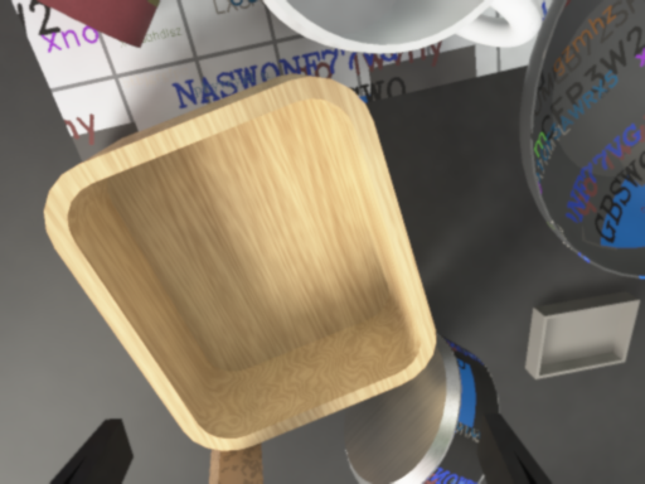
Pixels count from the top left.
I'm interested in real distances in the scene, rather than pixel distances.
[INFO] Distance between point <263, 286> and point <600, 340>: 22.9 cm
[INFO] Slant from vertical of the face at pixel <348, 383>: 0 degrees
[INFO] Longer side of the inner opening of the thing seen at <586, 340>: 6.0 cm
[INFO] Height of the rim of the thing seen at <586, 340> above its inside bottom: 0.9 cm
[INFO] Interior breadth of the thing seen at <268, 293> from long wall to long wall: 10.6 cm
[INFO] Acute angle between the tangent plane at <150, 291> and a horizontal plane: 90 degrees
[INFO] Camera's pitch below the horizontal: 66 degrees
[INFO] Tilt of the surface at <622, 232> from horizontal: 44 degrees
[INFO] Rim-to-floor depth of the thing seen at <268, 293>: 4.7 cm
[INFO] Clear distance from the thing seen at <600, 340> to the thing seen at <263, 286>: 9.3 cm
